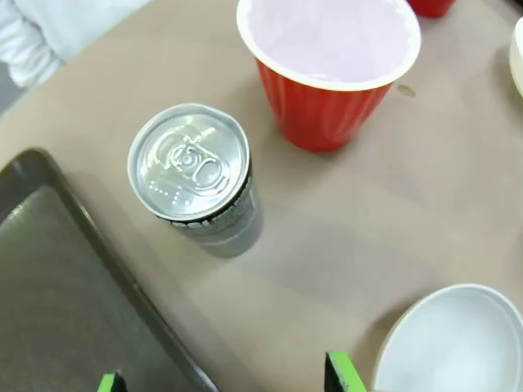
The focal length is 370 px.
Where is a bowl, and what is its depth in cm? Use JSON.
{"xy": [458, 360], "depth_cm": 19.9}
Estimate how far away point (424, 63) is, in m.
0.254
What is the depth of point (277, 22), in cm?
16.5
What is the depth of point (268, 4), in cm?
16.4
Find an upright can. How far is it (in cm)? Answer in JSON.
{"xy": [191, 178], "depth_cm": 14.2}
